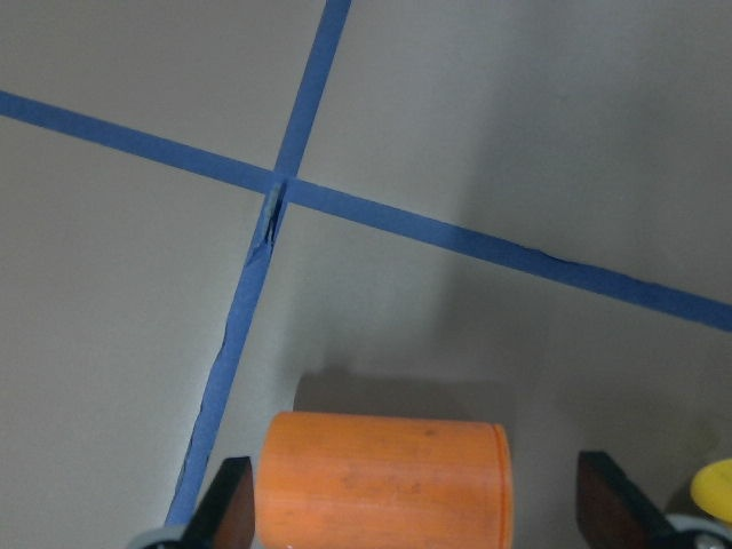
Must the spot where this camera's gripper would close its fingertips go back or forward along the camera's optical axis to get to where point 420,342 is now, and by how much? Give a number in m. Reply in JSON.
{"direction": "forward", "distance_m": 0.047}

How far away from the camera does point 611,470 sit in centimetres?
13.1

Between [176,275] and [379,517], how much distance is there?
0.401ft

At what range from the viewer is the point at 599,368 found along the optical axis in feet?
0.660

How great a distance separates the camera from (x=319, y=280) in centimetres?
21.1

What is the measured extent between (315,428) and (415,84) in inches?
5.39

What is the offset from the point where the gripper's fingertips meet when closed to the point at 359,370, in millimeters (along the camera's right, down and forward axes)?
(-16, -21, 49)

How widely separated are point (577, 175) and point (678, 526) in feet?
0.451

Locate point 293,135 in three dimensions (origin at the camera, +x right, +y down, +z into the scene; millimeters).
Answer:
(-31, -57, 214)

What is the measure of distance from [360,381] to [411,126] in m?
0.103

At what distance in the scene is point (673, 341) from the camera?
0.199m

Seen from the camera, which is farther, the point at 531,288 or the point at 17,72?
the point at 17,72

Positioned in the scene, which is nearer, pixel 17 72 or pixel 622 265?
pixel 622 265

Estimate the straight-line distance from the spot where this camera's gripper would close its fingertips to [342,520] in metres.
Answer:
0.029

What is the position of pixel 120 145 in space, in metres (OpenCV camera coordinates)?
(-0.103, -0.054, 0.220)

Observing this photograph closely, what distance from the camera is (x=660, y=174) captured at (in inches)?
7.95

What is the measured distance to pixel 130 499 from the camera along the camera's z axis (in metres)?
0.215

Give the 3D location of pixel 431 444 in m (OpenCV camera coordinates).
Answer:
(0.020, 0.054, 0.172)

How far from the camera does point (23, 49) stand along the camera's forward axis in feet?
0.739

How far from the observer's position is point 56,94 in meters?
0.223

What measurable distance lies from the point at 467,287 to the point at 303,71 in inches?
4.29

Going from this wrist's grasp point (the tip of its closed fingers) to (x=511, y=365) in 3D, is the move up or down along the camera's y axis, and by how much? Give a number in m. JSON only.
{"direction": "up", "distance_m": 0.023}

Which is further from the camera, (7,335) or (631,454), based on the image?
(7,335)

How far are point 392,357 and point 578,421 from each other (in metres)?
0.074

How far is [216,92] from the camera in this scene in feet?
0.713
